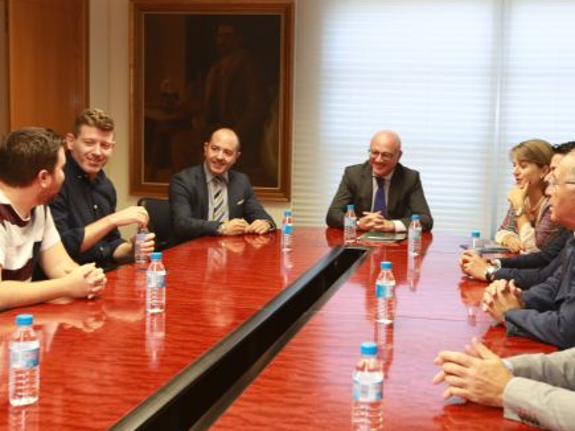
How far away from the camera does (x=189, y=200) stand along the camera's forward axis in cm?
507

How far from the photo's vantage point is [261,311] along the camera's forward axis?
284 centimetres

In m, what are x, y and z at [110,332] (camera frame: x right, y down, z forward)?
(-0.51, 0.34, 2.43)

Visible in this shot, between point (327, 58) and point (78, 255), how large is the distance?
372cm

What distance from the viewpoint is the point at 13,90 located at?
6459 millimetres

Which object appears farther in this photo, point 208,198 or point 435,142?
point 435,142

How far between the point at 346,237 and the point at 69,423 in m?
3.10

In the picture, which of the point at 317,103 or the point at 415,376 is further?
the point at 317,103

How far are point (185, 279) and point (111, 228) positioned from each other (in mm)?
775

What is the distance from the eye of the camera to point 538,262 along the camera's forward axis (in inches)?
154

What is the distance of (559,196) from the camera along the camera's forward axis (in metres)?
2.77

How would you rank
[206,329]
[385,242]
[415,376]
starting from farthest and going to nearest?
[385,242] → [206,329] → [415,376]

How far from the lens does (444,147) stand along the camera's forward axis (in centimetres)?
712

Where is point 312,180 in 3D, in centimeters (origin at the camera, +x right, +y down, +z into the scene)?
(22, -31, 737)

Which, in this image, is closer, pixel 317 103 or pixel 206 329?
pixel 206 329

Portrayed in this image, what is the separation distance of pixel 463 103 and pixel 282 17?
171 cm

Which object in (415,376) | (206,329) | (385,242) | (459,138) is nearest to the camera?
(415,376)

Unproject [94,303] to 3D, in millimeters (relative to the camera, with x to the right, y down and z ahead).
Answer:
(-643, 294, 2815)

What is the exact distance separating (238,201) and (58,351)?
9.99ft

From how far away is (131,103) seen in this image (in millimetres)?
7517

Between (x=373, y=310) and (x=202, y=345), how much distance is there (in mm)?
743

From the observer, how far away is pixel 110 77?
7.61 m

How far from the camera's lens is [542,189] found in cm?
452
